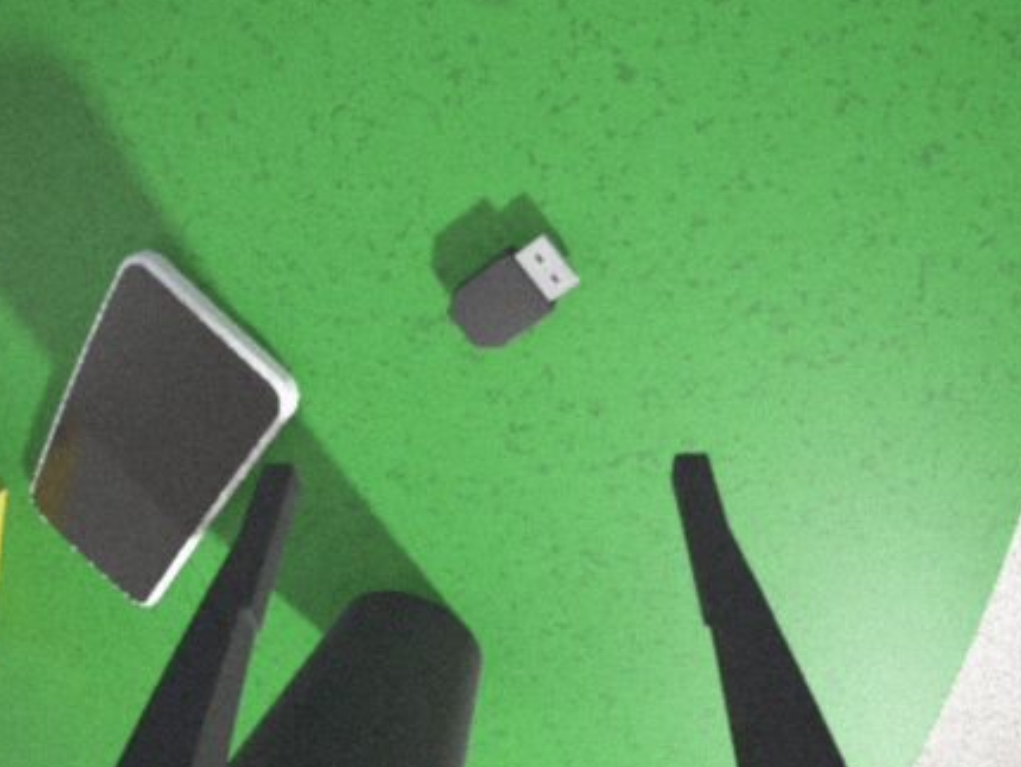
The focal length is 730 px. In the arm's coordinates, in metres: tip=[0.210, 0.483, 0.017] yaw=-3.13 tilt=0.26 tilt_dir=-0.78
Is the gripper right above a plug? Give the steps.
Plug: pixel (511, 293)
Where the gripper would land: (540, 340)
Error right in the picture ≈ -0.005 m
Error up in the picture ≈ 0.016 m
Picture right, in the arm's axes = (cos(yaw), sin(yaw)) = (cos(-3.13), sin(-3.13)) = (-1.000, -0.012)
Picture up, in the arm's axes = (-sin(yaw), cos(yaw)) = (0.012, -1.000)
Move = error right × picture right + error up × picture up = -0.005 × (-1.000, -0.012) + 0.016 × (0.012, -1.000) = (0.005, -0.016) m
New position = tip + move = (0.210, 0.483) + (0.005, -0.016) = (0.215, 0.467) m
Length of the move = √(0.005² + (-0.016)²) = 0.017 m
Lined up (within 0.02 m)? 0.017 < 0.02, so yes
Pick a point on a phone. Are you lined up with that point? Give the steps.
Phone: pixel (155, 428)
Where the gripper would land: (540, 340)
Error right in the picture ≈ -0.126 m
Error up in the picture ≈ -0.032 m
Picture right, in the arm's axes = (cos(yaw), sin(yaw)) = (cos(-3.13), sin(-3.13)) = (-1.000, -0.012)
Picture up, in the arm's axes = (-sin(yaw), cos(yaw)) = (0.012, -1.000)
Move = error right × picture right + error up × picture up = -0.126 × (-1.000, -0.012) + (-0.032) × (0.012, -1.000) = (0.126, 0.034) m
New position = tip + move = (0.210, 0.483) + (0.126, 0.034) = (0.336, 0.517) m
Length of the move = √(0.126² + 0.034²) = 0.131 m
Lined up (within 0.02 m)? 0.131 ≥ 0.02, so no
